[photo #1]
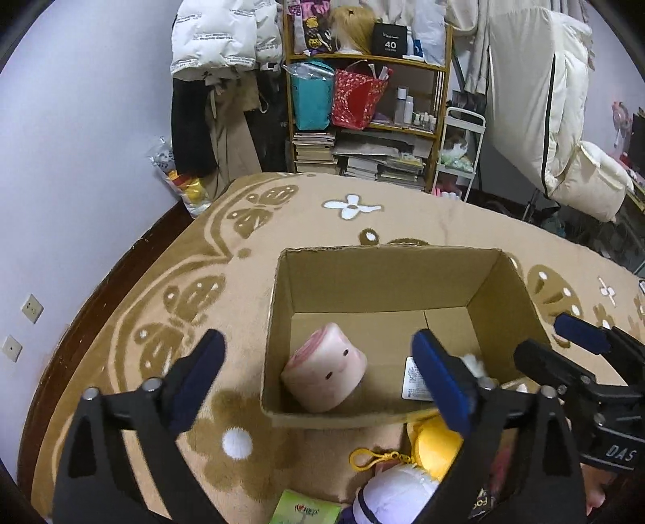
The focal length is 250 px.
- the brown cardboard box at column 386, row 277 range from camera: 25 cm
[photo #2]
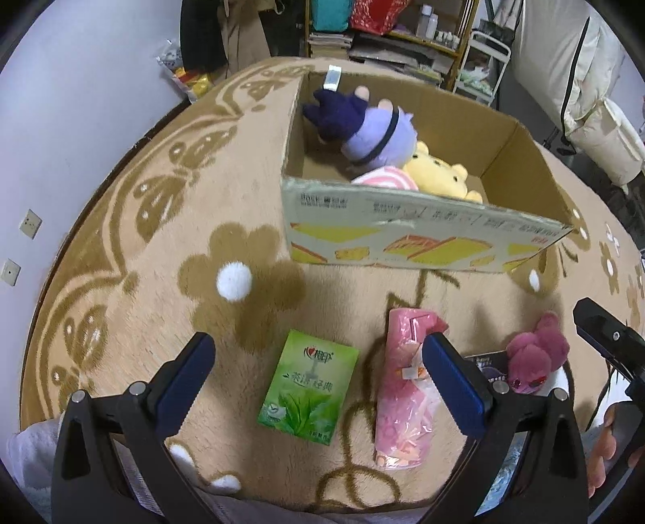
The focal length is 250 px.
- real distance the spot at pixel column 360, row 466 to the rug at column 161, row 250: 27 cm
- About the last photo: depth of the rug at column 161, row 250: 22 cm
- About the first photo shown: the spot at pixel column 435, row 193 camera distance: 115 cm
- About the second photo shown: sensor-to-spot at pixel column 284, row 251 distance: 23 cm
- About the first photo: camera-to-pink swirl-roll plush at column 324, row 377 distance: 19 cm
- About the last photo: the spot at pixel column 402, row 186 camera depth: 19 cm
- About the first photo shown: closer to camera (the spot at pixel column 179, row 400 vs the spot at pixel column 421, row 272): The spot at pixel column 179, row 400
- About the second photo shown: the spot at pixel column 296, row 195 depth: 13 cm
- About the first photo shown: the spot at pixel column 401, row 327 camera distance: 29 cm
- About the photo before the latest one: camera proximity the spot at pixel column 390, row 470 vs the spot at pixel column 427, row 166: The spot at pixel column 390, row 470
